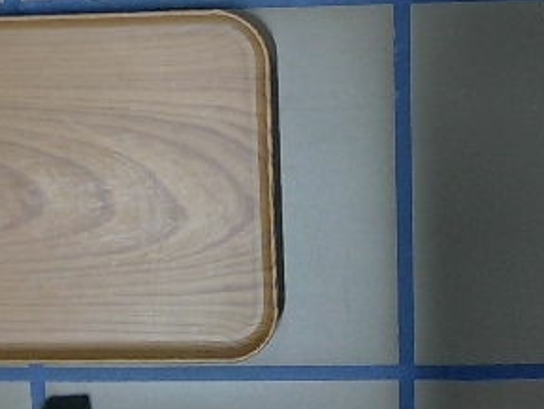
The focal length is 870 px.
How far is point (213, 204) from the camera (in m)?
0.55
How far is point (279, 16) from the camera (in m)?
0.54
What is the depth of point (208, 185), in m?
0.55
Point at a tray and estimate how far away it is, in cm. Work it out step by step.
Location: (38, 191)
Endpoints: (29, 18), (39, 361)
Size in the image = sqrt((39 - 29)**2 + (361 - 18)**2) = 343 px
Actual size ~ 22.3 cm
Depth = focal length * actual size / size in the image = 870 * 22.3 / 343 = 56.6 cm
